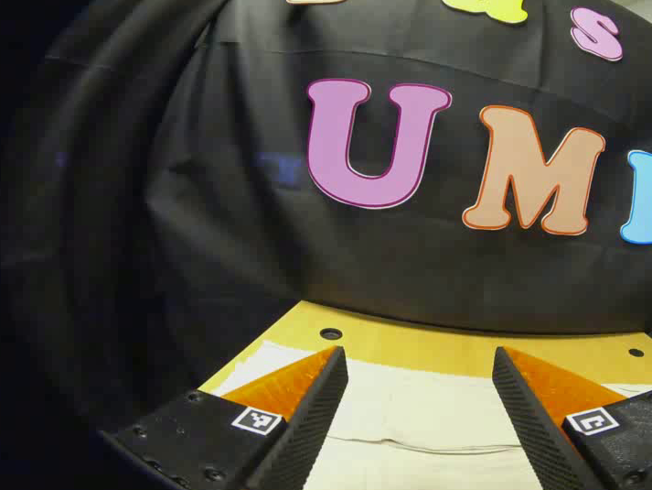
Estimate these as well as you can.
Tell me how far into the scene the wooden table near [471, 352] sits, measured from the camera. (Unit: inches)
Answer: 22.9
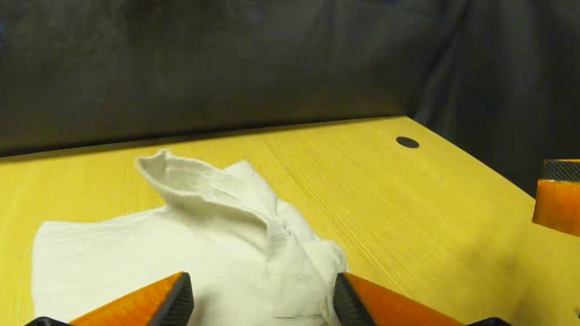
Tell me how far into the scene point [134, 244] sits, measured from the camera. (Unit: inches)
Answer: 8.4
